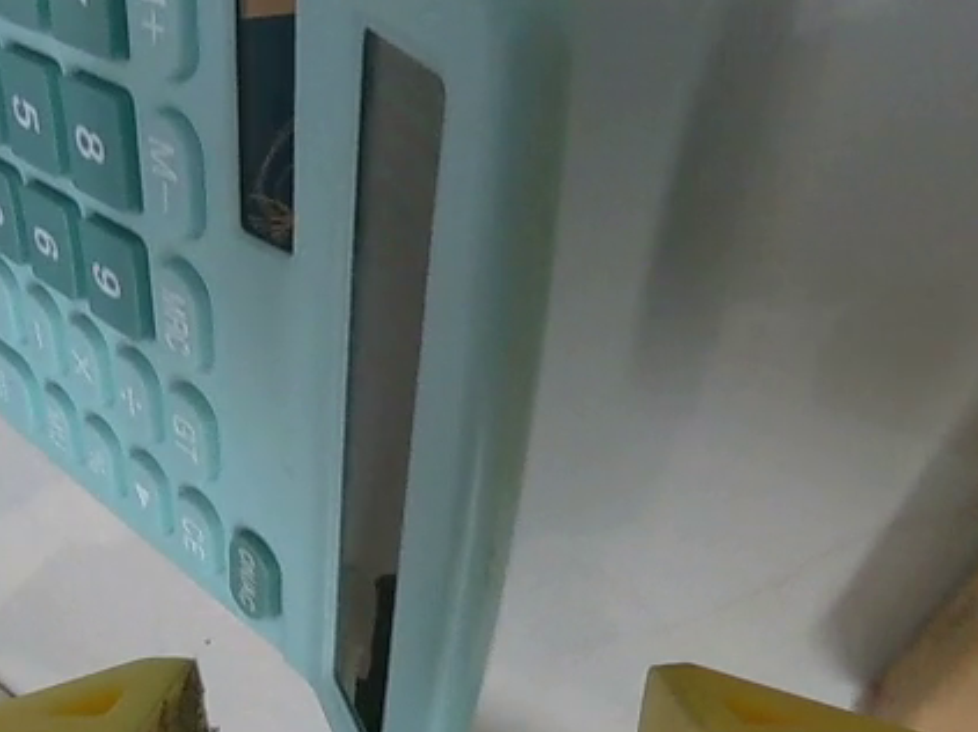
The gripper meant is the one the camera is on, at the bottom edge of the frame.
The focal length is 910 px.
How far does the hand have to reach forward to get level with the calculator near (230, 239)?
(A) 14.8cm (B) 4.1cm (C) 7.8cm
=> (B) 4.1cm
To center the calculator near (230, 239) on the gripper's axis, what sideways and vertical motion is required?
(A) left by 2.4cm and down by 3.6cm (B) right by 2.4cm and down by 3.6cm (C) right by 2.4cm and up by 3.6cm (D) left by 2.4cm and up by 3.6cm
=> (D) left by 2.4cm and up by 3.6cm
